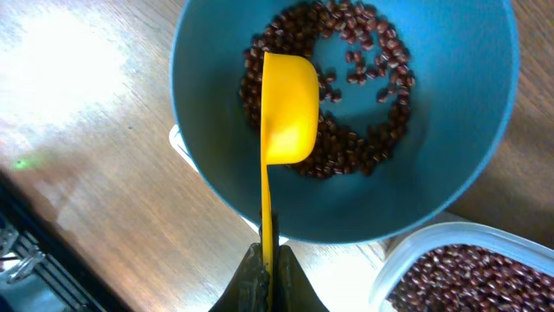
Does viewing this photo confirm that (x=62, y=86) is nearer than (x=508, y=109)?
No

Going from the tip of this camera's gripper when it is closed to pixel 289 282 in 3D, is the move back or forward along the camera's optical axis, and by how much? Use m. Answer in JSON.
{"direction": "back", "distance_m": 0.029}

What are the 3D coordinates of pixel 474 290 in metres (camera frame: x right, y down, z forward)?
(0.156, 0.105, 0.216)

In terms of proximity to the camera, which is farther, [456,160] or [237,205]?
[237,205]

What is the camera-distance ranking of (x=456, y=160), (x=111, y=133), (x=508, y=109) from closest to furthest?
1. (x=508, y=109)
2. (x=456, y=160)
3. (x=111, y=133)

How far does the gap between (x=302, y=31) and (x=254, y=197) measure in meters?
0.116

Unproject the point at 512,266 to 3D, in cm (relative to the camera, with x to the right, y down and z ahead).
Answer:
(17.2, 8.0, 20.1)

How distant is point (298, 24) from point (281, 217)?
129mm

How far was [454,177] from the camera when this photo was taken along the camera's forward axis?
14.3 centimetres

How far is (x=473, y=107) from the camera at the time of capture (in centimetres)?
13.9

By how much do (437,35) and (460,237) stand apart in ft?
0.392

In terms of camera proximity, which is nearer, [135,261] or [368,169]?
[368,169]

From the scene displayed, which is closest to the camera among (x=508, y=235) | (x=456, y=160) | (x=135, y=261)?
(x=456, y=160)

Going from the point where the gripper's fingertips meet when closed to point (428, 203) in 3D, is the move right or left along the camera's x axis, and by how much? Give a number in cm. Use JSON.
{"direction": "right", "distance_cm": 8.3}

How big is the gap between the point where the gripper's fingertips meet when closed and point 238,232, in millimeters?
214

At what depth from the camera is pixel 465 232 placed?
0.170 m

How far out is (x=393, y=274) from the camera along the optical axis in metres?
0.187

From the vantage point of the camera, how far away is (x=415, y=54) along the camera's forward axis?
175 mm

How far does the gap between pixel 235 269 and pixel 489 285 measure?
234 mm

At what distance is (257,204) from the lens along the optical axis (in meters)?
0.183

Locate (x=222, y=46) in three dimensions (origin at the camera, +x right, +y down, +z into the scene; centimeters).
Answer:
(-3.4, -7.2, 18.4)

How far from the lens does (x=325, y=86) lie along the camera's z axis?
196mm

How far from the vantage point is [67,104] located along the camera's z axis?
1.043 ft

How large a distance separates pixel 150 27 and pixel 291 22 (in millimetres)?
153

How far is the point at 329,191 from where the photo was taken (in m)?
0.206

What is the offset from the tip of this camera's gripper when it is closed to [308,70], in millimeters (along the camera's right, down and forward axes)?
(18, -79, 50)

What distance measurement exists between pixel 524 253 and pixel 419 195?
0.235 ft
